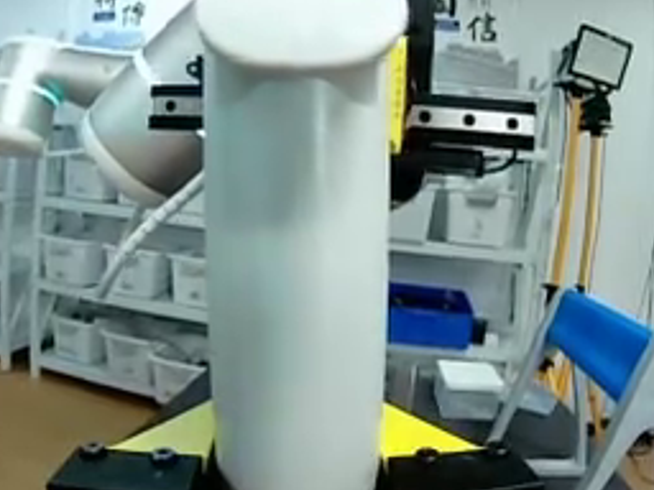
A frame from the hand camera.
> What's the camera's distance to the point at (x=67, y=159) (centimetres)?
246 centimeters.
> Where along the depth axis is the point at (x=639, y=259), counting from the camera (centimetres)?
253 centimeters.
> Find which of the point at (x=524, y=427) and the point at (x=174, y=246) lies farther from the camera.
The point at (x=174, y=246).
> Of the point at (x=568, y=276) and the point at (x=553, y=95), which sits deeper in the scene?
The point at (x=568, y=276).
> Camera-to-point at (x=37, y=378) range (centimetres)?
247 centimeters.
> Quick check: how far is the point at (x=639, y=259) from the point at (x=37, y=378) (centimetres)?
324 centimeters.
